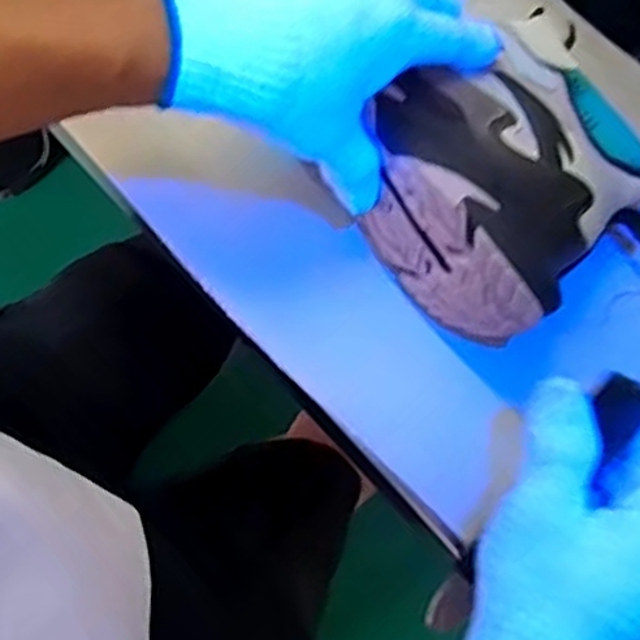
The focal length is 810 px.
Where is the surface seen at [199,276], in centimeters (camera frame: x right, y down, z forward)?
(-7.1, -2.6, 47.4)

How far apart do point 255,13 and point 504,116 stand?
147 millimetres

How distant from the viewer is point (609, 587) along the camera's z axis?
15.09 inches

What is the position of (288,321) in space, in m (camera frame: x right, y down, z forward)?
(-0.020, 0.000, 0.477)

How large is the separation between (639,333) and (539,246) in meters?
0.11

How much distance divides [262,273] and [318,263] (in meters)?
0.03

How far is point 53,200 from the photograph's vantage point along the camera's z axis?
4.096 feet

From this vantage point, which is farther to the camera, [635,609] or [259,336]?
[259,336]

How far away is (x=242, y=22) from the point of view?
349mm

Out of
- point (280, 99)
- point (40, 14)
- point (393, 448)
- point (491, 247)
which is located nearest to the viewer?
point (40, 14)

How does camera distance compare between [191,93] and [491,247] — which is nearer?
[191,93]

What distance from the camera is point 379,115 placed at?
40.9cm

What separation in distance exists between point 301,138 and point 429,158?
7.0 cm

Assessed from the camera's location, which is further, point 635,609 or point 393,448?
point 393,448

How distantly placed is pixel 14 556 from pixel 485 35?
34.1 cm

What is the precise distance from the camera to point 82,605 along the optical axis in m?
0.38

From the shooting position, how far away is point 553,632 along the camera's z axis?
0.38 m

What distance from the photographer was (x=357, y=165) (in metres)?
0.42

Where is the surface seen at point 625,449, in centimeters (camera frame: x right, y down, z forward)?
(13.9, 5.7, 41.1)

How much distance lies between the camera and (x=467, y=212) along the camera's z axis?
1.308 feet

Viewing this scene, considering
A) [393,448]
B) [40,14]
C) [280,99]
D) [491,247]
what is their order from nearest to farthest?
[40,14] < [280,99] < [491,247] < [393,448]

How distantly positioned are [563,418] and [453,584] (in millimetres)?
121

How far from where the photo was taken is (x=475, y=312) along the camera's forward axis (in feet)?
1.46
